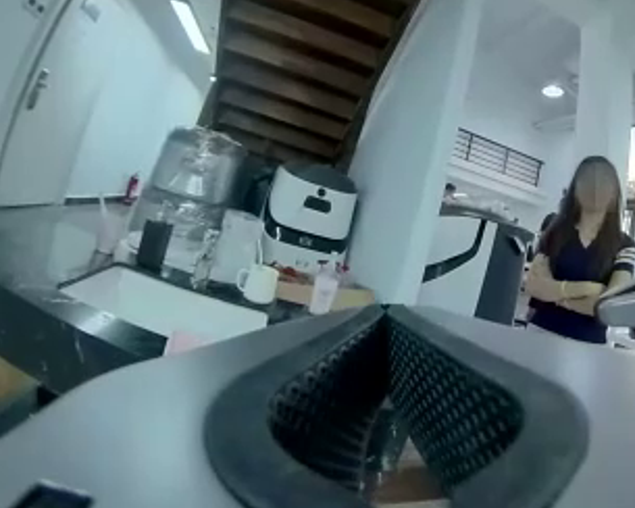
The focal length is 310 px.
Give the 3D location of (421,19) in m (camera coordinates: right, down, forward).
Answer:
(0.695, -1.606, 1.698)

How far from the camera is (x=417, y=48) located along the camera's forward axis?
1673 millimetres

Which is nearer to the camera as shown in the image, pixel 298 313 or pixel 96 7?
pixel 298 313

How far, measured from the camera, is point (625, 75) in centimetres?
99.9

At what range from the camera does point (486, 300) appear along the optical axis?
1593 mm

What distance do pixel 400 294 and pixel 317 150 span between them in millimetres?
1953

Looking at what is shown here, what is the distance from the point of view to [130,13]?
2.447m

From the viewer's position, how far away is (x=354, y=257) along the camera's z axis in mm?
2035

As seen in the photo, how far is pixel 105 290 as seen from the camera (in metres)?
0.763

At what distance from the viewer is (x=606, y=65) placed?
101.1 centimetres

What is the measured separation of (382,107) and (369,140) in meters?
0.298

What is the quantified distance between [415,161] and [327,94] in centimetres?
135.9

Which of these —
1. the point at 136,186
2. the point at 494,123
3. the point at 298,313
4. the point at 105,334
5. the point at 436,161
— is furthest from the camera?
the point at 494,123

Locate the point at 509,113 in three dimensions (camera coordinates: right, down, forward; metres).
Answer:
(4.159, -2.877, 5.554)

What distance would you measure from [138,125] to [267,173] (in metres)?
2.382

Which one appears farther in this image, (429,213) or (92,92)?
(92,92)

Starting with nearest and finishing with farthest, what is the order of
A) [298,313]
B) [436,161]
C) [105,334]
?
[105,334]
[298,313]
[436,161]

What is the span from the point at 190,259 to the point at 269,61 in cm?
152.9

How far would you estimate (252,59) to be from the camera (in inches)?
82.11

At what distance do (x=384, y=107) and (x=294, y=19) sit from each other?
0.945 meters

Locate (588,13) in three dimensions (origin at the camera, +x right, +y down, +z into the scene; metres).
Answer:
(1.513, -1.255, 1.006)

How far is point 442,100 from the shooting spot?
1.202m

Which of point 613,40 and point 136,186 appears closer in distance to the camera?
point 613,40
